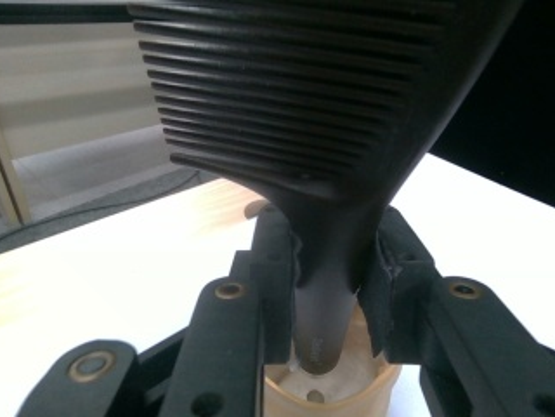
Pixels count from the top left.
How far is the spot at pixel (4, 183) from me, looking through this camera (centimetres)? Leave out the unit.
122.7

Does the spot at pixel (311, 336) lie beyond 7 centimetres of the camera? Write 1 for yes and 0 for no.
1

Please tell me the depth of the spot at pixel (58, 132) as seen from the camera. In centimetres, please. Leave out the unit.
125.7

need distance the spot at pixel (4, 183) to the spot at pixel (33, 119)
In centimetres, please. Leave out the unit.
23.2

